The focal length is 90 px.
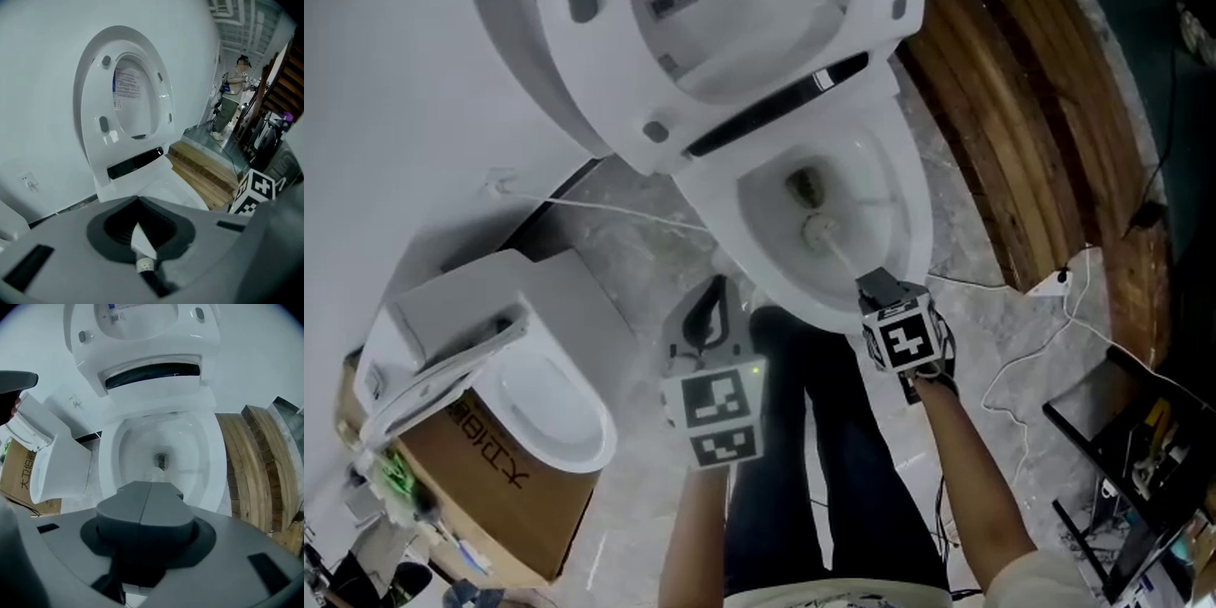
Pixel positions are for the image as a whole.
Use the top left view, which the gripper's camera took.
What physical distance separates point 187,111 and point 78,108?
47.23 inches

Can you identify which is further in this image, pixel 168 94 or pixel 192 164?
pixel 192 164

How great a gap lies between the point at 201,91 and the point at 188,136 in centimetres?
72.2

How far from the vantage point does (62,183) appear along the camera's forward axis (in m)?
0.324

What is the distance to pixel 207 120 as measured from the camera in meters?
2.895

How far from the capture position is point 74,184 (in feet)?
1.273

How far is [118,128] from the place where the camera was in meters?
0.221

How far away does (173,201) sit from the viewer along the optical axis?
0.488 metres

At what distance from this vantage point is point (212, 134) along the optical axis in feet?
6.476

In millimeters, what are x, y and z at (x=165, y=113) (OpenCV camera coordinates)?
(62, -163, 368)

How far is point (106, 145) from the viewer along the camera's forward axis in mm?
206

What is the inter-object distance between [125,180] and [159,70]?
0.466 metres

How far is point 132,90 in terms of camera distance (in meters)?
0.301

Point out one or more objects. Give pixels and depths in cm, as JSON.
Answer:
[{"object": "lid", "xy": [127, 100], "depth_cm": 30.2}]

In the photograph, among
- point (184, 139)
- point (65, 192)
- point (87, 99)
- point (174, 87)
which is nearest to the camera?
point (87, 99)

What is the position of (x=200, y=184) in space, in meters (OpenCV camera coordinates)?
(0.513, 0.340, 0.873)

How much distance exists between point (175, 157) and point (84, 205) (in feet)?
3.630

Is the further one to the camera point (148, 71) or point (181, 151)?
point (181, 151)
